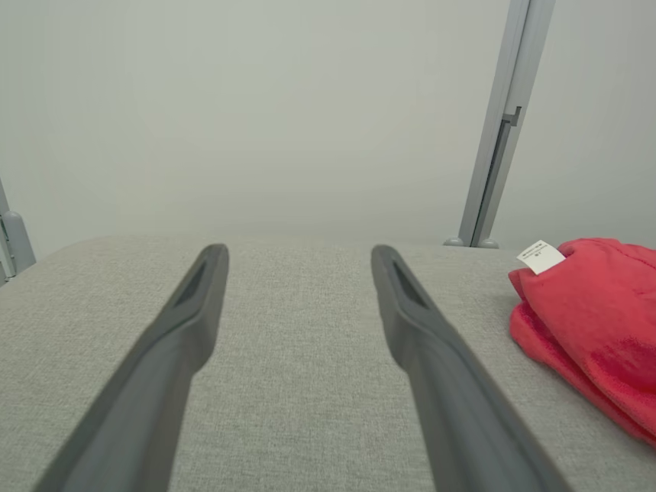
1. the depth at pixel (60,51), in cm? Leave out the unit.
61.9
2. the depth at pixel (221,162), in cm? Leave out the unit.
70.9
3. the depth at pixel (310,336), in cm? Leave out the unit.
30.0
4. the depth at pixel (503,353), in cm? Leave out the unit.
29.2
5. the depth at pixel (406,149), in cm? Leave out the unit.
68.8
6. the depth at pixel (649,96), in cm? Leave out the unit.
63.5
